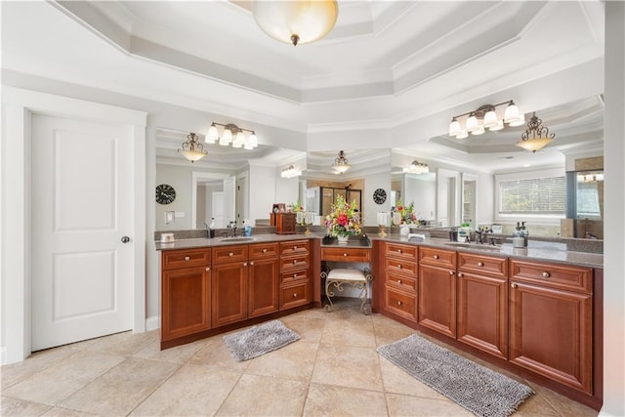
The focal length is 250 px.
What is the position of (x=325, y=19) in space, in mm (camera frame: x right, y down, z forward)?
(68, -976, 1296)

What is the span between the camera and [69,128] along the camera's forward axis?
7.86ft

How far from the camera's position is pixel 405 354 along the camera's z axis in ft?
7.39

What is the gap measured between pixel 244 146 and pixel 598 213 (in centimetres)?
359

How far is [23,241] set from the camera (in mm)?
2143

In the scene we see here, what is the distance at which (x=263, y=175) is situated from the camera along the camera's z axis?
11.7 feet

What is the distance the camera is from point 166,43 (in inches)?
89.4

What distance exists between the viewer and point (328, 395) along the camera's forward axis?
177 cm

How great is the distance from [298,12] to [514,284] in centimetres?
240

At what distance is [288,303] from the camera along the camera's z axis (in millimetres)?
3090

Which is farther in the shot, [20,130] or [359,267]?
[359,267]

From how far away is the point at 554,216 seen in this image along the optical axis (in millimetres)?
2354

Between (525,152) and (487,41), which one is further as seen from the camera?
(525,152)

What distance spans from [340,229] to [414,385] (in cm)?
179

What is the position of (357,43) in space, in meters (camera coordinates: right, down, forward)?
(0.43, -1.56, 2.37)

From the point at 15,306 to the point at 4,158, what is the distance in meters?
1.24

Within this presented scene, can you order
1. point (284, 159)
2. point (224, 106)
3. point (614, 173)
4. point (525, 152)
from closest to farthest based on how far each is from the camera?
point (614, 173) → point (525, 152) → point (224, 106) → point (284, 159)

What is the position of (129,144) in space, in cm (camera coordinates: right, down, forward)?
(-192, -68, 263)

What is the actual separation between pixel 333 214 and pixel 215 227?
153cm

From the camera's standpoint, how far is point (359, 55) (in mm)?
2555

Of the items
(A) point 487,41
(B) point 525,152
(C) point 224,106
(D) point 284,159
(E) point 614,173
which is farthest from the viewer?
(D) point 284,159

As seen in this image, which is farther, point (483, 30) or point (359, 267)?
point (359, 267)

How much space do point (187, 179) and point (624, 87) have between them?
3626 mm
